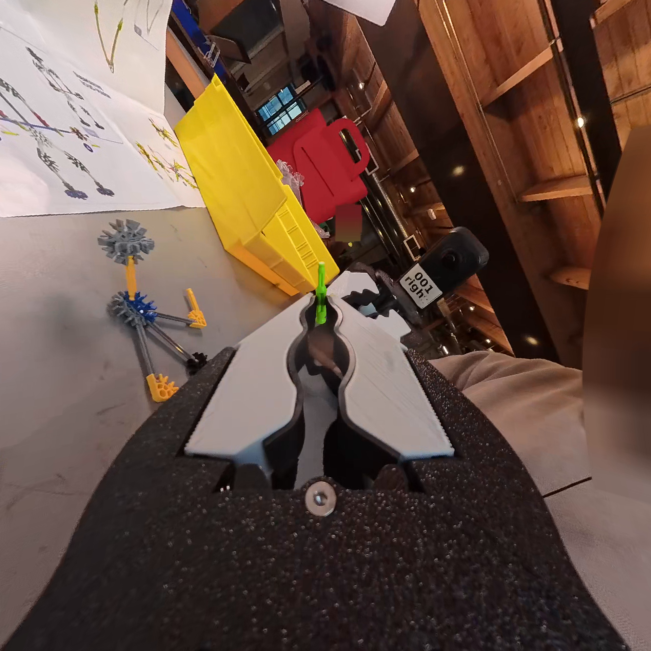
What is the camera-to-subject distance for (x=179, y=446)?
6.5 cm

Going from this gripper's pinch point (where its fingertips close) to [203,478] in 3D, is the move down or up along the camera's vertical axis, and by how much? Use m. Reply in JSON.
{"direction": "down", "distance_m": 0.047}

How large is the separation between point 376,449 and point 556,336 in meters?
5.085

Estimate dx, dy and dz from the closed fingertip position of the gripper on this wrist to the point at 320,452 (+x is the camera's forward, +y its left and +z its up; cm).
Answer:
(11.6, 0.5, -13.9)

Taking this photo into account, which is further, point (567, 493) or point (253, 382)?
point (567, 493)

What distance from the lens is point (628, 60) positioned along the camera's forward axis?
81.09 inches

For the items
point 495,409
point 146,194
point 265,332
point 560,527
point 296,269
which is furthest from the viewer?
point 296,269

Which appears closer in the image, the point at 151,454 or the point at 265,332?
the point at 151,454

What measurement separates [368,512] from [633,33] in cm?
359.6

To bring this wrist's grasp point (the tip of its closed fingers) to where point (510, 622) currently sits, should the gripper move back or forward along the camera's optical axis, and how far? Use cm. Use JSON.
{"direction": "back", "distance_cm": 11.4}

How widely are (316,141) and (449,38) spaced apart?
3.529m

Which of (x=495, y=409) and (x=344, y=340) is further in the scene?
(x=495, y=409)

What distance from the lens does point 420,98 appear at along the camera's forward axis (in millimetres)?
3521

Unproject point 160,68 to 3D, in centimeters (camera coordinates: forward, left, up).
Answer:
(37.5, 22.6, 35.2)

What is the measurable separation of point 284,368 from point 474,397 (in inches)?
13.25

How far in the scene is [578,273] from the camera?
345.1 centimetres

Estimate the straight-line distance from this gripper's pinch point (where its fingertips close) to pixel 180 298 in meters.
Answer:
0.123

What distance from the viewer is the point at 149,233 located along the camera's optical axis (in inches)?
8.57

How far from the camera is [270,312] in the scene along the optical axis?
0.366 m

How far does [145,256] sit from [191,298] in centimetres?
4.1

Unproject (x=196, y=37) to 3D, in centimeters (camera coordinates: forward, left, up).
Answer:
(222.8, 105.0, 235.0)

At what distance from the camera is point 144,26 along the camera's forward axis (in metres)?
0.327

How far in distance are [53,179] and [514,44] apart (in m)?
4.259

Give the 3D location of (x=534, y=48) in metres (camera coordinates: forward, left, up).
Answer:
(2.575, -1.974, 2.613)

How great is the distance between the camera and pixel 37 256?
12.7cm

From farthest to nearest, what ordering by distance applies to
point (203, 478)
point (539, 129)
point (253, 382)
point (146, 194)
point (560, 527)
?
point (539, 129) → point (146, 194) → point (560, 527) → point (253, 382) → point (203, 478)

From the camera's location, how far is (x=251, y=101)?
4.919 meters
